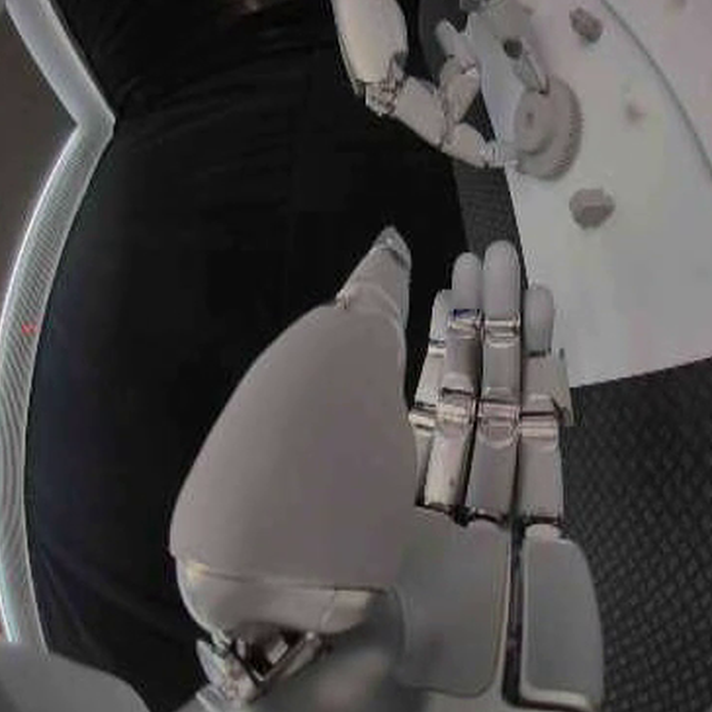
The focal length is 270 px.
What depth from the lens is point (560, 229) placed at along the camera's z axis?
0.143 meters

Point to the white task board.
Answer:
[679,249]

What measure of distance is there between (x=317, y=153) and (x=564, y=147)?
81.2cm

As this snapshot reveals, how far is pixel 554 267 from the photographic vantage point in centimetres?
15.7

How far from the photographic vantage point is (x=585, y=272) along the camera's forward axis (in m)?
0.122

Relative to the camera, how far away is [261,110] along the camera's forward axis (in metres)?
0.825

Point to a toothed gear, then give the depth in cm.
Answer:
(544,124), 12.2 cm

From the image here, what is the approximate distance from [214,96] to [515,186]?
1.319 m

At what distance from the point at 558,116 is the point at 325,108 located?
0.940 m

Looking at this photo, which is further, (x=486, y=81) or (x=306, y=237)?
(x=306, y=237)

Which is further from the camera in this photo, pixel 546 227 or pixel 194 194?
pixel 194 194

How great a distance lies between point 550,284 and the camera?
6.48 inches

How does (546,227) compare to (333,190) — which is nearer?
(546,227)

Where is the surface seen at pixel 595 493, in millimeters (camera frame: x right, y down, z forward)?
(151, 72, 115)

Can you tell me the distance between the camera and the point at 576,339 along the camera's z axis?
13.8cm

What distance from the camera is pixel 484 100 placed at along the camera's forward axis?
0.229 meters

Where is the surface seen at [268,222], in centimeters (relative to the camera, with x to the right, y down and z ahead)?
(-26.4, -32.0, 72.9)

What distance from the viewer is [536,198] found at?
0.548 feet

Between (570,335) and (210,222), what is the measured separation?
939 mm
